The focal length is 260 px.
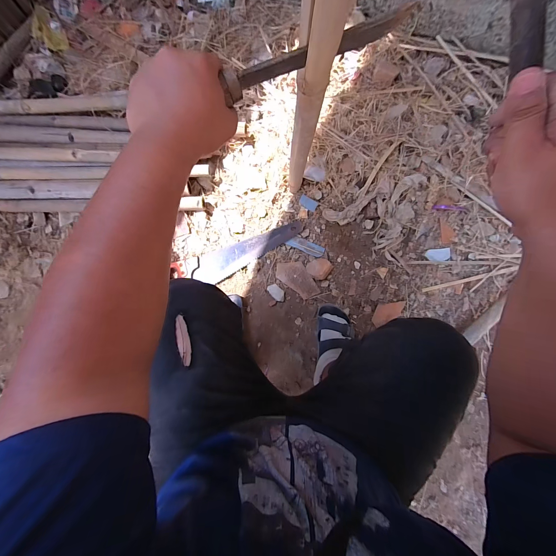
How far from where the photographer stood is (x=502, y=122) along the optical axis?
211 millimetres

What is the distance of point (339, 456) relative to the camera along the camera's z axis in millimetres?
351

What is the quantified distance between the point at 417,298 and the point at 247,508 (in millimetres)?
798

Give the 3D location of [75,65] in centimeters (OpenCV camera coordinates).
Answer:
(-78.1, -82.2, 100.8)

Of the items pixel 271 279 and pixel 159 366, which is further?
pixel 271 279

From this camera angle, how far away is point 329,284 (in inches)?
33.83

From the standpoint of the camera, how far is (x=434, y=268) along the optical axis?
0.870 m

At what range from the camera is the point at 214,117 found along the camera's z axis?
0.262 metres

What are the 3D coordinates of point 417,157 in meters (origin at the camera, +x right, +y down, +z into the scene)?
(0.465, -0.401, 0.867)

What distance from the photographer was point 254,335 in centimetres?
83.5

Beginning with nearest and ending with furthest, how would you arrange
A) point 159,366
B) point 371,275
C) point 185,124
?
point 185,124
point 159,366
point 371,275

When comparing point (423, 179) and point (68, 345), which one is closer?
point (68, 345)

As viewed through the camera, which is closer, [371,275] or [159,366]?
[159,366]

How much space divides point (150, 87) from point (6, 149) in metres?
1.013

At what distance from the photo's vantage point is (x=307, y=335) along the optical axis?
84.0 cm

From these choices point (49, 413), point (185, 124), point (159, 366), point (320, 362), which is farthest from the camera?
point (320, 362)

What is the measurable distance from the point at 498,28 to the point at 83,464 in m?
1.577

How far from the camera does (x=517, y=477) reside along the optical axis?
26.2cm

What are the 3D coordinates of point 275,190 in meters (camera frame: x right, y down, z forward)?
(-0.009, -0.298, 0.887)

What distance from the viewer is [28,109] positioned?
88.3 cm

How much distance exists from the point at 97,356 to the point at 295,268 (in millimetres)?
700

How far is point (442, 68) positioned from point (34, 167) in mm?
1479

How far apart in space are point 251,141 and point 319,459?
930mm
